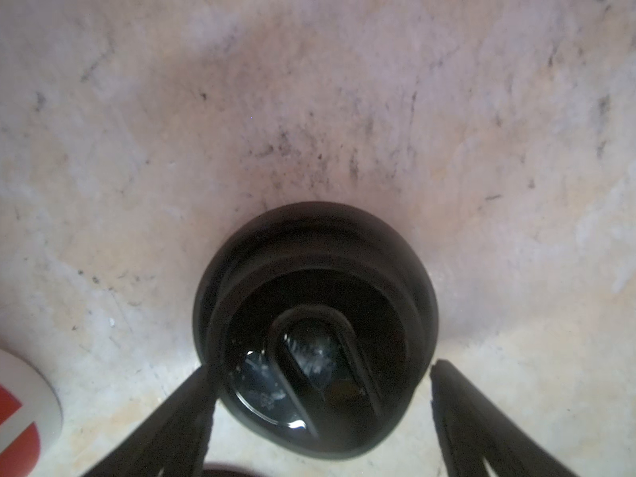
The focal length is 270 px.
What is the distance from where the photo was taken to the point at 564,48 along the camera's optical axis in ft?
0.27

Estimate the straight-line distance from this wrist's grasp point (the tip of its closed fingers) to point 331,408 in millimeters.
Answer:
8

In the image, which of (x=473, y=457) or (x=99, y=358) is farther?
(x=99, y=358)

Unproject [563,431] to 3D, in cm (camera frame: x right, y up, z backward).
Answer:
(11.5, -8.4, -12.4)

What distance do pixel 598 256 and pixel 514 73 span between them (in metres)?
0.07

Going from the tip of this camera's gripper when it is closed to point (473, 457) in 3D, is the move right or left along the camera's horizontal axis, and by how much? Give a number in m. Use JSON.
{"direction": "right", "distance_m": 0.044}

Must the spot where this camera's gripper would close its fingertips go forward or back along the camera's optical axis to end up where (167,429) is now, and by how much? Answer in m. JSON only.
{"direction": "back", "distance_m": 0.024}

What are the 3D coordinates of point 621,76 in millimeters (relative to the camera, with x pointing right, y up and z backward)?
(98, 49, -84)

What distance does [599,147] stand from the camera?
0.09 m

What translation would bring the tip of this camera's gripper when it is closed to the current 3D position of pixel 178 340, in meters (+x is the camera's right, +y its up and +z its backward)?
(-0.058, 0.011, -0.013)

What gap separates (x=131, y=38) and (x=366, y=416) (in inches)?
5.27

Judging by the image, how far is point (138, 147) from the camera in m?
0.09

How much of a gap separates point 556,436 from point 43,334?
0.748 feet

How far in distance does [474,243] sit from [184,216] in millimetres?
106

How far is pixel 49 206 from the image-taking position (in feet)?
0.31

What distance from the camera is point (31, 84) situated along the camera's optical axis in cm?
8.4

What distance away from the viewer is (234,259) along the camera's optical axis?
0.09m

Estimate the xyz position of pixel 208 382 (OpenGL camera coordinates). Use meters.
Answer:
(-0.037, -0.045, -0.091)

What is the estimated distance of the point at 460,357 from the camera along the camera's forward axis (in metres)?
0.11

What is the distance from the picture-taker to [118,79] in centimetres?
8.4

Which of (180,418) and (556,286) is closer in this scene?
(180,418)

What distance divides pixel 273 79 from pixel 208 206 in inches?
1.78

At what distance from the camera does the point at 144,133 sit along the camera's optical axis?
0.09 metres

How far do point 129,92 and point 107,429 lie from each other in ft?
0.43
